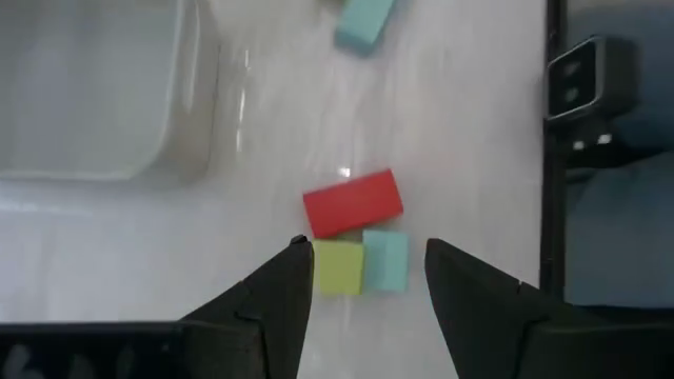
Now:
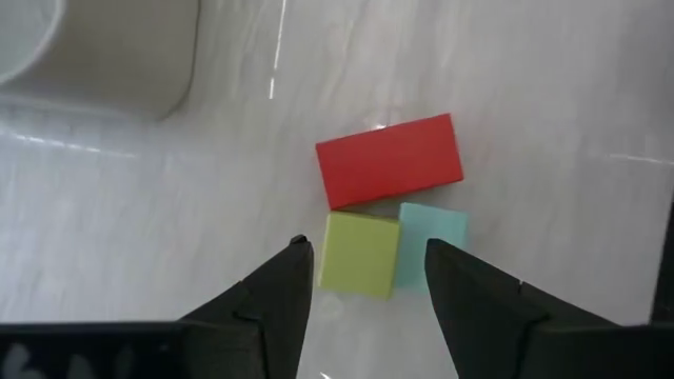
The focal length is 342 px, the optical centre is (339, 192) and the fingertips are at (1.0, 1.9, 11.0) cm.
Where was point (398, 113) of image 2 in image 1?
[357, 169]
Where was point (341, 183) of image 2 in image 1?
[321, 220]
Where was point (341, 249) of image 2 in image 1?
[324, 265]
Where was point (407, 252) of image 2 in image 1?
[370, 264]
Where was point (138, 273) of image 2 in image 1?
[167, 297]
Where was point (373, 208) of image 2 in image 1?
[342, 237]
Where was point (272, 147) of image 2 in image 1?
[270, 199]
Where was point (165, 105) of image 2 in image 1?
[193, 177]
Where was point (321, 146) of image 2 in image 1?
[306, 196]
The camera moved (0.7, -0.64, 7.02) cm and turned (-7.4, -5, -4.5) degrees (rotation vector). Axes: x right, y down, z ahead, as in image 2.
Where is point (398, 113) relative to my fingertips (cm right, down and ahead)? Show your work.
Match in image 1: (357, 169)
Lens distortion: small, but the shift is too small to rely on once the turn is undone
Estimated depth ~ 16.3 cm
Right of the camera = (x - centre x) * depth / focal length = (398 - 339) * 16.3 / 342 = 2.8 cm
Down from the camera = (y - centre y) * depth / focal length = (113 - 192) * 16.3 / 342 = -3.8 cm
From the fingertips = (right, down, depth) - fingertips = (2.8, -3.8, 16.3) - (1.0, 1.9, 11.0) = (1.8, -5.7, 5.3) cm
Would the fingertips close on that exact spot? no
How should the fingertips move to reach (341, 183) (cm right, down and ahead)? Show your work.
Match in image 1: (321, 220)
Lens distortion: small
With the camera's turn undone = (321, 220) rotated by (7.4, 5, 4.5) degrees = (350, 175)
Parallax in x = 350 - 341 = 9 px, too small to triangulate
Estimated depth ~ 14.9 cm
Right of the camera = (x - centre x) * depth / focal length = (341 - 339) * 14.9 / 342 = 0.1 cm
Down from the camera = (y - centre y) * depth / focal length = (183 - 192) * 14.9 / 342 = -0.4 cm
From the fingertips = (right, down, depth) - fingertips = (0.1, -0.4, 14.9) - (1.0, 1.9, 11.0) = (-0.9, -2.3, 3.9) cm
Would the fingertips close on that exact spot? no
